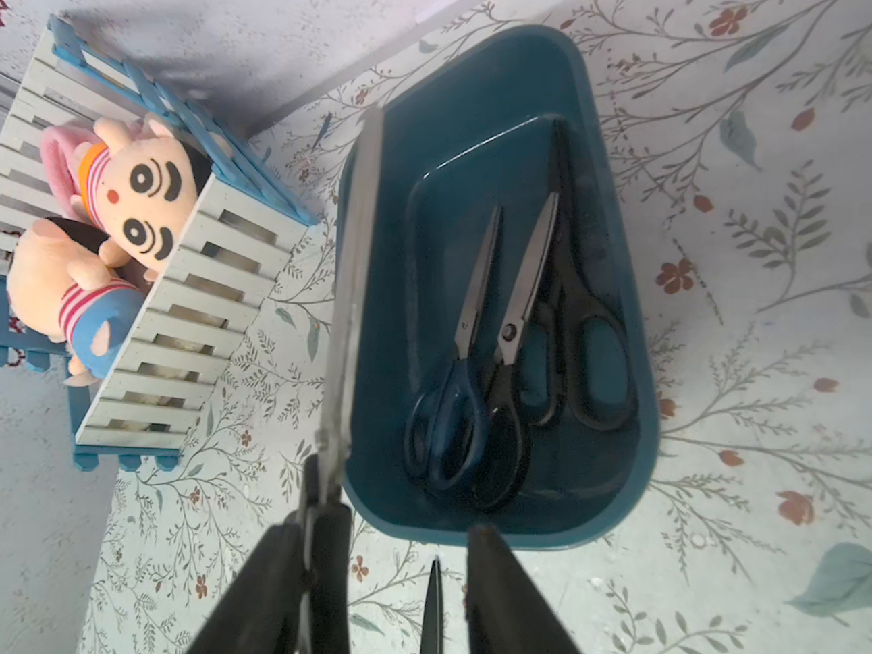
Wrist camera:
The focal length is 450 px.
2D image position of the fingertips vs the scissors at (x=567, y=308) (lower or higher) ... lower
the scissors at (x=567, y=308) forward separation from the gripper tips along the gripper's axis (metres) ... 0.163
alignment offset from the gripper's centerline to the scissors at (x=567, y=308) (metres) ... 0.104 to the right and 0.031 down
